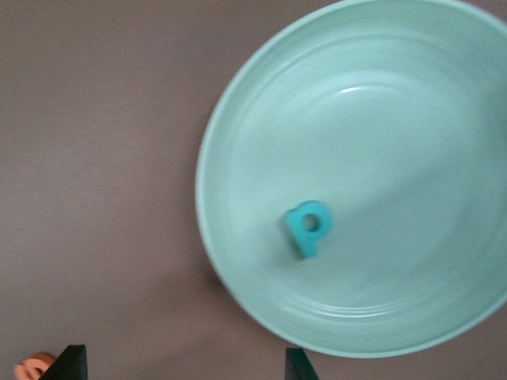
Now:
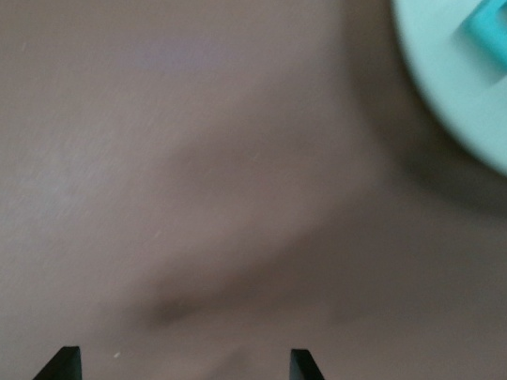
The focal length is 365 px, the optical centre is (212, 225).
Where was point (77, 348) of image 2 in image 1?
on the gripper
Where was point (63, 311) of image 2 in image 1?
out of view
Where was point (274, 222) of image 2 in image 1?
[132, 337]
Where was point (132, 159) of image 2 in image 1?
[32, 283]
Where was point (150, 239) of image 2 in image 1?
[43, 339]
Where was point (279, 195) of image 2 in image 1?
[136, 319]
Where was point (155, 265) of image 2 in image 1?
[46, 356]
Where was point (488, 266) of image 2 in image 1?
out of view
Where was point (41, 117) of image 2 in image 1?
out of view
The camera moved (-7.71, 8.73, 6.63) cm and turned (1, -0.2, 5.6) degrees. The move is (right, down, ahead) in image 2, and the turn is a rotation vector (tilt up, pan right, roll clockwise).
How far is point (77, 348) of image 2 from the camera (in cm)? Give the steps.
Same point in image 1: it moves with the camera, so can't triangulate
Depth by eye ≈ 14.8 cm
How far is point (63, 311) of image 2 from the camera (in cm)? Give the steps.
Same point in image 1: out of view, so can't triangulate
Depth by eye ≈ 19.3 cm
